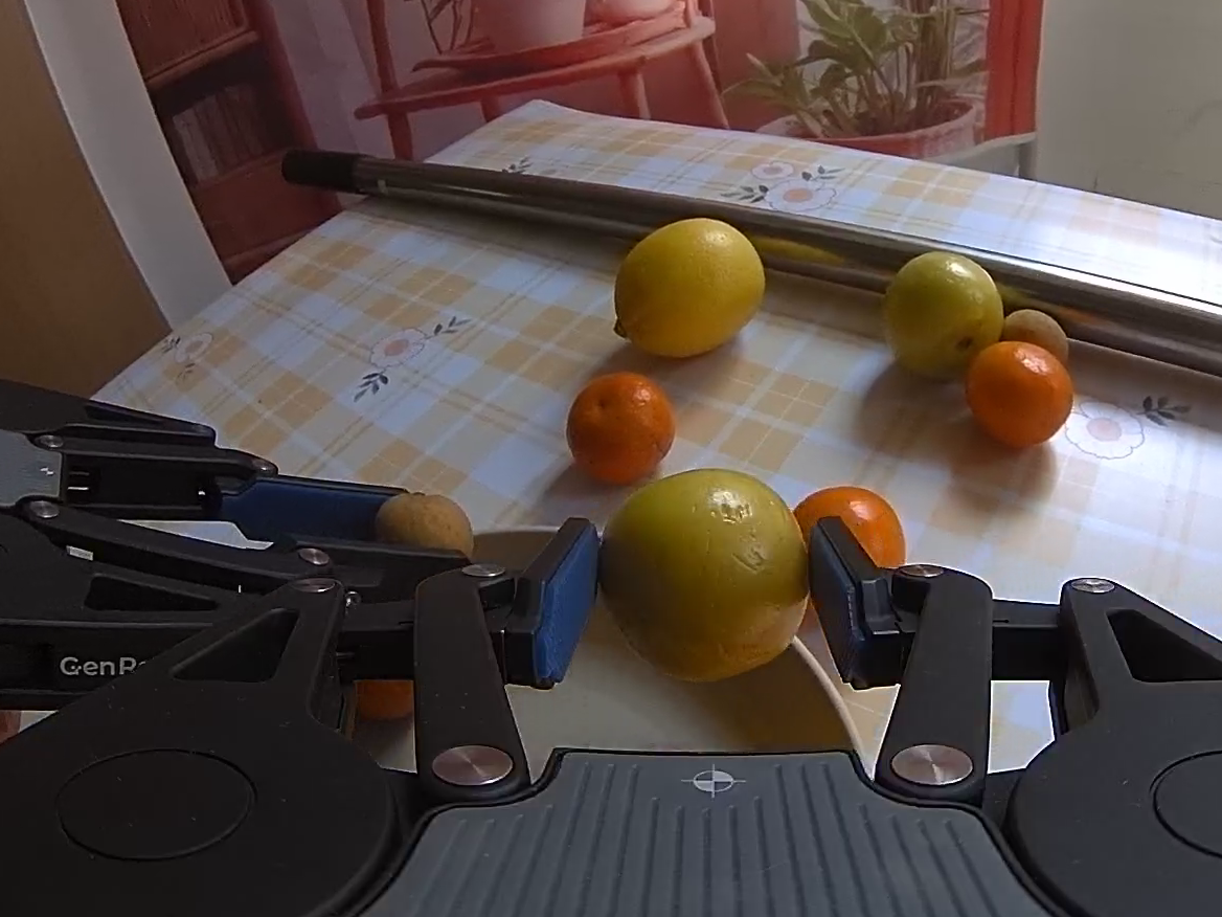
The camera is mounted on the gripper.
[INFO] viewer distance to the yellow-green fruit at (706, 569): 0.13 m
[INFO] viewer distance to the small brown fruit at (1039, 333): 0.28 m
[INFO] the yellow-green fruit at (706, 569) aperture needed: 0.04 m
